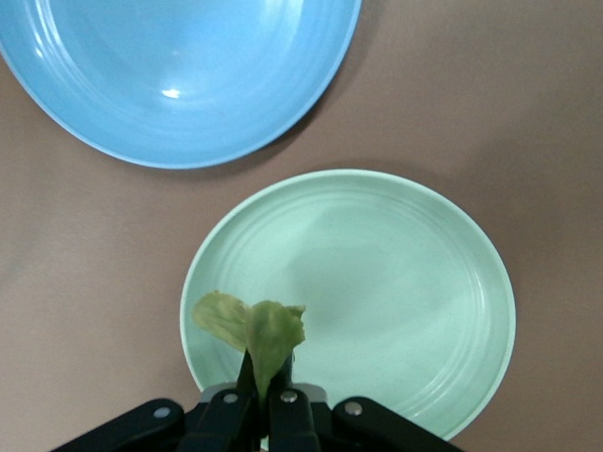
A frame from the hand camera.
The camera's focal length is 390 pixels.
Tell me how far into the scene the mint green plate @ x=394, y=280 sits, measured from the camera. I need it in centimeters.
24.2
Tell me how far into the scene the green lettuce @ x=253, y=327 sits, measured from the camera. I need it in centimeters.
14.6
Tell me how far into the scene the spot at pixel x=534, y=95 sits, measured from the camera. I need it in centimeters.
22.1
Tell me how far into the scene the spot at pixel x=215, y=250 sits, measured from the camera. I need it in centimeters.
23.0
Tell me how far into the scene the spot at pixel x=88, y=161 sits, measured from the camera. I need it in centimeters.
24.6
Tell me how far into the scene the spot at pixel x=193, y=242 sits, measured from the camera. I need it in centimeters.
25.6
